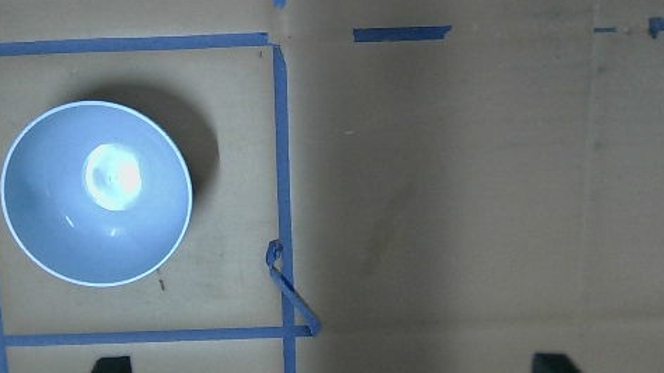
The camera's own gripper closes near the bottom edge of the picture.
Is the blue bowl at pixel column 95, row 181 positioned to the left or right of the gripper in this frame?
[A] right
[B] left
[B]
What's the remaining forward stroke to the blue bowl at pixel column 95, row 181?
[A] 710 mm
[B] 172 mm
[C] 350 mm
[C]
